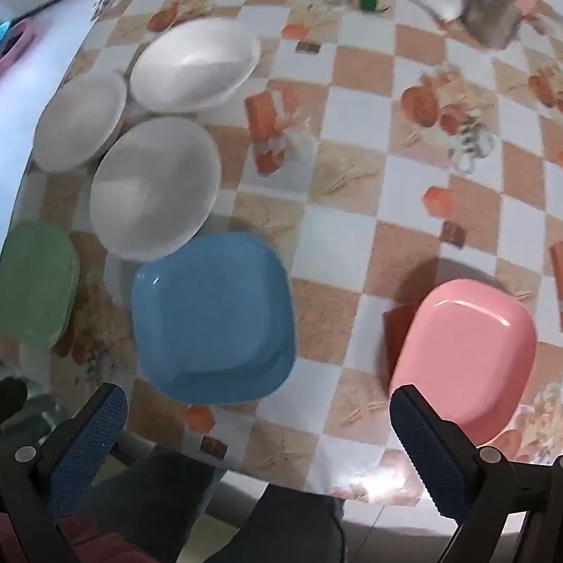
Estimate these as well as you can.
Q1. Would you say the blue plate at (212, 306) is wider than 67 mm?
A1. yes

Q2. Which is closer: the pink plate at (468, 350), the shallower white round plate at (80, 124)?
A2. pink plate

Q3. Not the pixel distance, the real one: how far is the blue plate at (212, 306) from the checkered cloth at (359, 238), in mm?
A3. 141

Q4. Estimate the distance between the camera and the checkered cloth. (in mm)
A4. 261

